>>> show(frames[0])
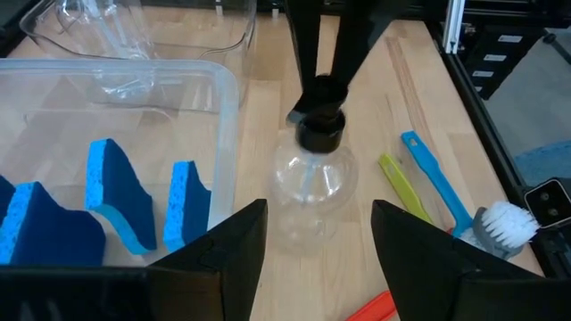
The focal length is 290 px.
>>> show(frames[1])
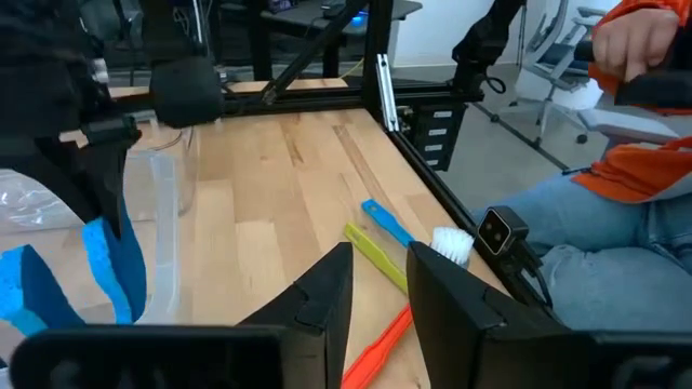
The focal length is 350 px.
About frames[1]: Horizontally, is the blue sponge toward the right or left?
left
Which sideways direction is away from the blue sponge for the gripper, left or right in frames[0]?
right
